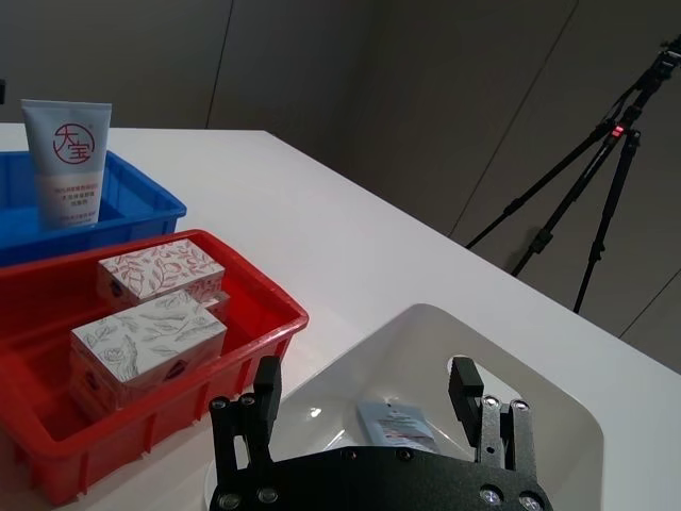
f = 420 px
The spot at 1,280 lies at roughly 35 cm from the camera.
The distance of the spot at 563,419 from the spot at 514,375 is about 6 cm.
The depth of the spot at 514,375 is 42 cm.
The spot at 563,419 sits 40 cm from the camera.
